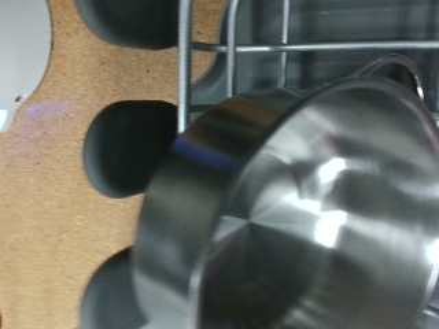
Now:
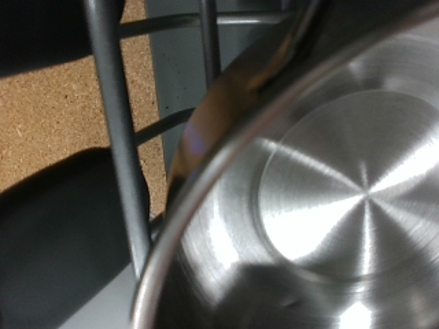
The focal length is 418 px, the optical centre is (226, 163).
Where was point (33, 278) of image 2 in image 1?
[125, 303]
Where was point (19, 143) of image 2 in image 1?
[77, 230]
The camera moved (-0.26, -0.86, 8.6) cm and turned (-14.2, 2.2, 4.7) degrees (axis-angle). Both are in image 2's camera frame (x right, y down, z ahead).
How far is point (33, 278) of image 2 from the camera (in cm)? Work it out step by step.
In image 1: (125, 303)
Lens distortion: small
Without the rotation = (125, 303) rotated by (14.2, -2.2, -4.7) degrees = (121, 203)
Shift in x = 121 − 33 = 88 px
Pixels from centre = 121 − 226 = -105 px
Depth = (focal length × move right − pixels from centre × move ahead) ÷ shift = (418 × (-0.26) − (-105) × 8.6) ÷ 88 = (-108.68 − (-903)) ÷ 88 = 794.32 ÷ 88 = 9.0 cm
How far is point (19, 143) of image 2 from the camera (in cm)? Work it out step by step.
In image 1: (77, 230)
Lens distortion: small
Without the rotation = (77, 230) rotated by (14.2, -2.2, -4.7) degrees = (62, 139)
Shift in x = 62 − 19 = 43 px
Pixels from centre = 62 − 226 = -164 px
Depth = (focal length × move right − pixels from centre × move ahead) ÷ shift = (418 × (-0.26) − (-164) × 8.6) ÷ 43 = (-108.68 − (-1410.4)) ÷ 43 = 1301.72 ÷ 43 = 30.3 cm
